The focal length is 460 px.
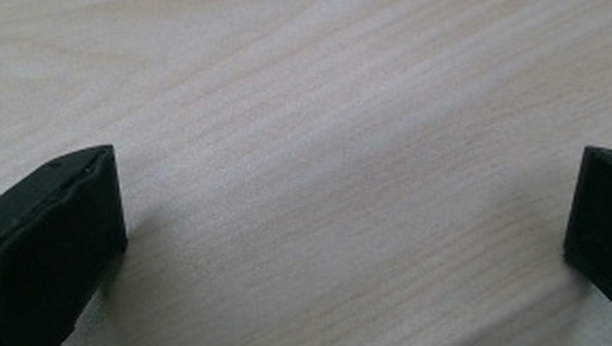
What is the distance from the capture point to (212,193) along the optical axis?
0.103 metres

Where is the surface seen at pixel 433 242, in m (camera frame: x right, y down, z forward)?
(0.027, 0.014, 0.098)

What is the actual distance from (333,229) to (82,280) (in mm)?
49

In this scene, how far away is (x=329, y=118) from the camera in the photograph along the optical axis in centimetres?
11.0

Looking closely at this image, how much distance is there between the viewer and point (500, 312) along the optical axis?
0.093 meters

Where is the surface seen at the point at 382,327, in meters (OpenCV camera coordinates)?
(0.015, 0.030, 0.092)

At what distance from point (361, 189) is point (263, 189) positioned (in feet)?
0.071

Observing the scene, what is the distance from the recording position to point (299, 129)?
10.9cm

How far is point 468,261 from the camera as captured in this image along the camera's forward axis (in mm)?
97

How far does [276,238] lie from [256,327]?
0.018m

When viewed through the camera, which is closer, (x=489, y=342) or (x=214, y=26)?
(x=489, y=342)

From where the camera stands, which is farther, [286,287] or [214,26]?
[214,26]

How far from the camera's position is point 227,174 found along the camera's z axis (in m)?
0.104

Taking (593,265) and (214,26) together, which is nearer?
(593,265)

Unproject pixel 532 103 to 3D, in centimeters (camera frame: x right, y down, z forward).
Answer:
(5.5, -1.7, 11.1)

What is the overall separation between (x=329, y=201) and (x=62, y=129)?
66mm

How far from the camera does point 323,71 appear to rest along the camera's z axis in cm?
11.5

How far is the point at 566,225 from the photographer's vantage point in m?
0.099

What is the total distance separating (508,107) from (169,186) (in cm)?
8.1

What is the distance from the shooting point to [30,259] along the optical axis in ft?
0.201

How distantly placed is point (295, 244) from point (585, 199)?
5.4 cm
